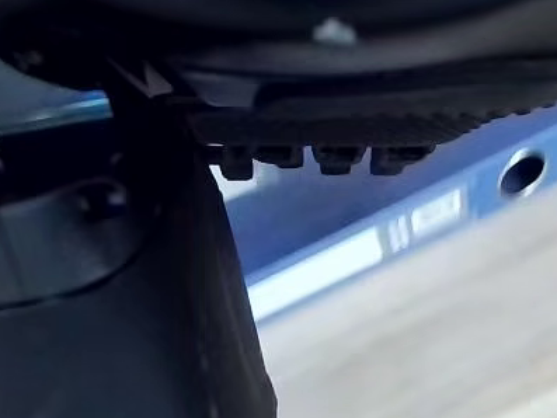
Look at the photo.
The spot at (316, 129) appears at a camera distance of 2.8 inches.
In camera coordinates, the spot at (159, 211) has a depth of 2.0 inches.
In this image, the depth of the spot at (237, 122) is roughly 2.7 inches.
